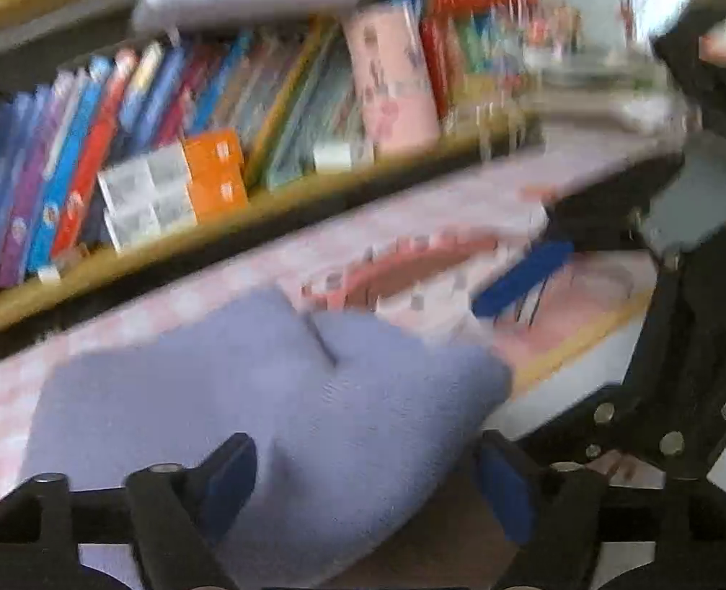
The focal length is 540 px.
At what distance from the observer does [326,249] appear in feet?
1.581

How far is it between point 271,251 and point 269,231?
0.070 meters

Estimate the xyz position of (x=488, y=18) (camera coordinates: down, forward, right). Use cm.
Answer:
(-37.8, 65.2, 16.9)

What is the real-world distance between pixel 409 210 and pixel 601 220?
1.060 feet

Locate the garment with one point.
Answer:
(391, 403)

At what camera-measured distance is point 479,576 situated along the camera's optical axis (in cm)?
16.6

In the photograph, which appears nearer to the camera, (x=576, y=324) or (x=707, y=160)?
(x=707, y=160)

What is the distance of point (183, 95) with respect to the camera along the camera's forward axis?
20.58 inches

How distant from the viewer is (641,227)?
194 mm

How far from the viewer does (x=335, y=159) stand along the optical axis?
566 mm

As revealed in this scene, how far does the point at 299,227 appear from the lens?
0.587m

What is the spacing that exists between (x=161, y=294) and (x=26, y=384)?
15.3 centimetres

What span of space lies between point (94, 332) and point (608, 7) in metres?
0.774

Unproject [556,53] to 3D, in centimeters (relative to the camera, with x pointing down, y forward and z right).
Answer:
(-33.2, 65.2, 26.4)

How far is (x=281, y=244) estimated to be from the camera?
52.2cm

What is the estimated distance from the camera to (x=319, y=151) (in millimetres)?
570

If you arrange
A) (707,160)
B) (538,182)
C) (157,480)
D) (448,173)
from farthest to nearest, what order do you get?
(448,173) → (538,182) → (707,160) → (157,480)

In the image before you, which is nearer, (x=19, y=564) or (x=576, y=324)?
(x=19, y=564)
